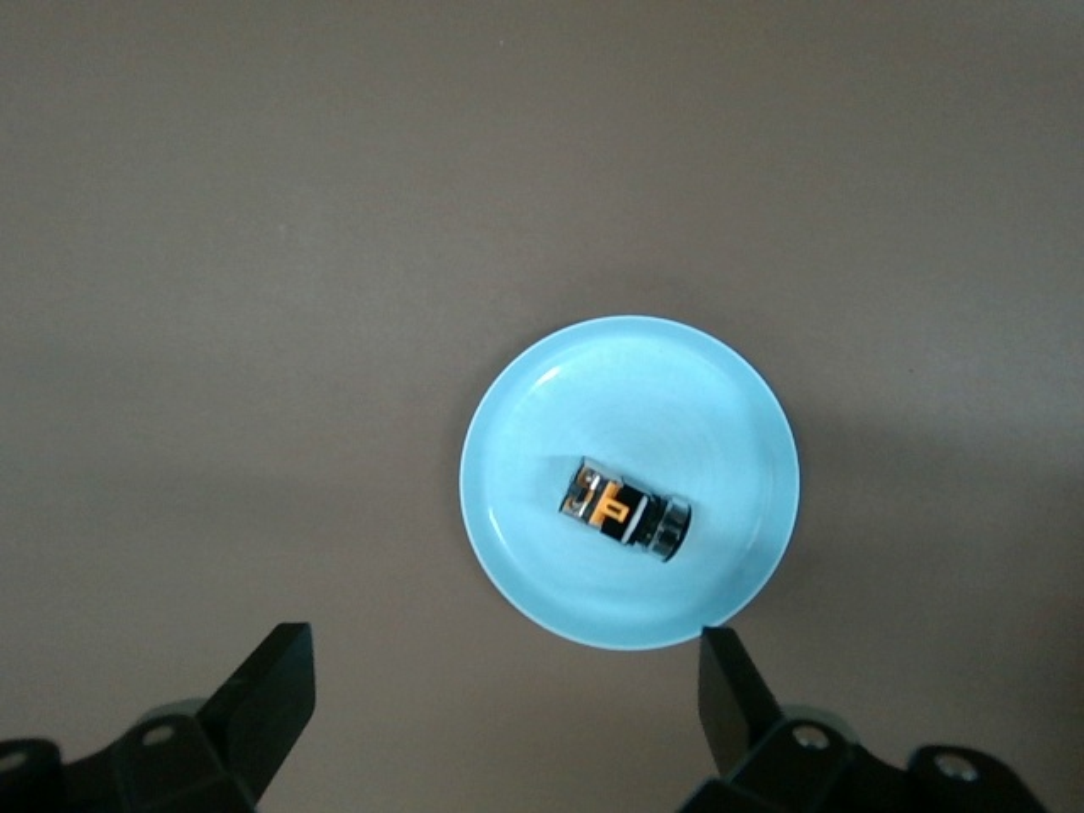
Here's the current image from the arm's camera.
Would you mind estimating how wide the blue plate is (inches)? about 7.3 in
Distance of the blue plate from the lens (inches)? about 14.6 in
